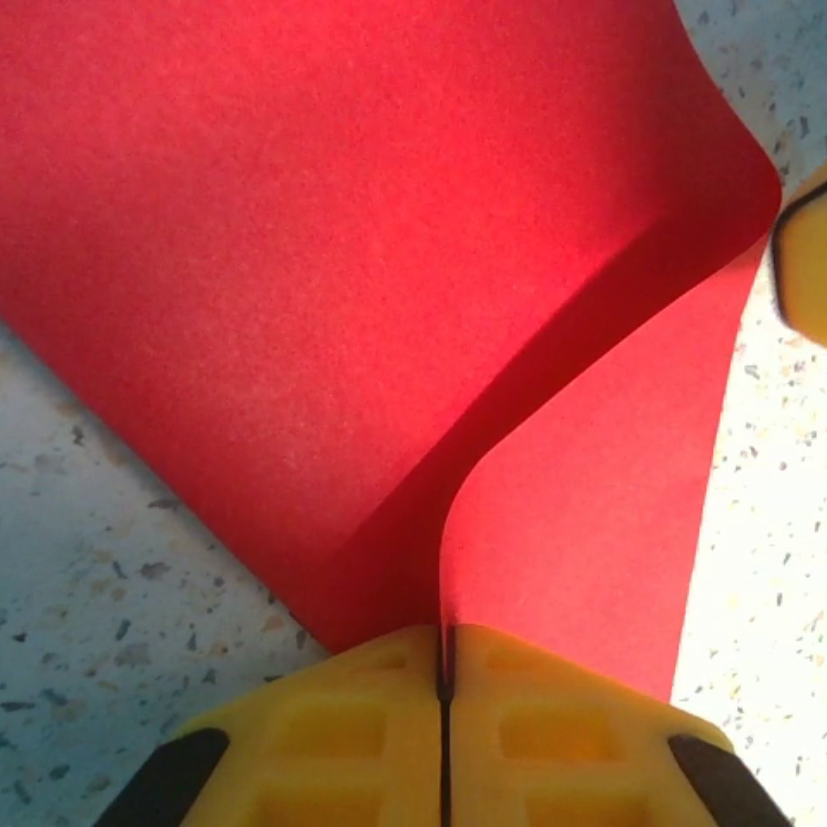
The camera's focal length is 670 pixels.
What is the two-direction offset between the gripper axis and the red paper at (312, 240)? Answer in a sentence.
Move the gripper 16 mm to the left and 56 mm up.

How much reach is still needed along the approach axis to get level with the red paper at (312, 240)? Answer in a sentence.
The forward offset of the red paper at (312, 240) from the gripper's fingertips along the gripper's axis is 9 mm.

